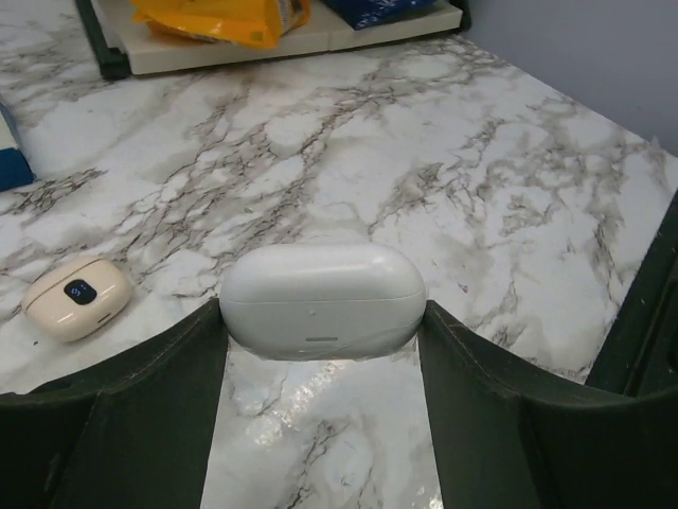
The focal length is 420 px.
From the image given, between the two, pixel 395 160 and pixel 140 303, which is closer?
pixel 140 303

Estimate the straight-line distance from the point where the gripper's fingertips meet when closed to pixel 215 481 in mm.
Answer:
133

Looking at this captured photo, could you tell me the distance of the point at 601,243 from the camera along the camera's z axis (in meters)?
0.398

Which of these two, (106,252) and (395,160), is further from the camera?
(395,160)

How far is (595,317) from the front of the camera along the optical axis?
13.32 inches

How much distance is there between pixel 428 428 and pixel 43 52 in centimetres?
49.1

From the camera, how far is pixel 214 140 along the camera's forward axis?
1.237ft

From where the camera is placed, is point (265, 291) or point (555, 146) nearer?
point (265, 291)

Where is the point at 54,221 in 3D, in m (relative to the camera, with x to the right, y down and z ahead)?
(-0.205, -0.027, 0.292)

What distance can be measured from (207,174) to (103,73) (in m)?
0.159

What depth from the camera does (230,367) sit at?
0.835ft

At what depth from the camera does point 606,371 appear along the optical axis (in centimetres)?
30.8

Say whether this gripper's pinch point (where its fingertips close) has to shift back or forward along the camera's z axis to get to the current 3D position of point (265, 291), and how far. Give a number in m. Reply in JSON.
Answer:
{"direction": "back", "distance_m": 0.025}

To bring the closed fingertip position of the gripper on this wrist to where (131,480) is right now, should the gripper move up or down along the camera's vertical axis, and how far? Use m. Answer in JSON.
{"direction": "down", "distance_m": 0.023}

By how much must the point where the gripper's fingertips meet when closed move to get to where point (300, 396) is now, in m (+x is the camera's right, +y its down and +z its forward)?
(-0.019, 0.064, 0.103)

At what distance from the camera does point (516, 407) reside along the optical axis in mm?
68

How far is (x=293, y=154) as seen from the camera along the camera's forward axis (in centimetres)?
38.8

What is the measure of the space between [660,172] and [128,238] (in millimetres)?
588

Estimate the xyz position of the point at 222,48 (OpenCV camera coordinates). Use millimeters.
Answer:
(-124, -220, 429)

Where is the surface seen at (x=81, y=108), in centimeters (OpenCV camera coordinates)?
(-23.4, -13.5, 36.8)

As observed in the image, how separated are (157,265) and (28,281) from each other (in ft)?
0.252

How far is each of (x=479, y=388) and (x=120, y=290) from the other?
23.3 centimetres

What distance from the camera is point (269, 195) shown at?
349 mm

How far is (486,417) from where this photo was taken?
81 mm

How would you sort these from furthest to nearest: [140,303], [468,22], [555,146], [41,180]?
[468,22] > [555,146] > [41,180] > [140,303]

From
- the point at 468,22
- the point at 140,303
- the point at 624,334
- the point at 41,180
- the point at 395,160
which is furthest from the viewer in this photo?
the point at 468,22

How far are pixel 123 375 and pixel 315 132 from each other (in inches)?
14.39
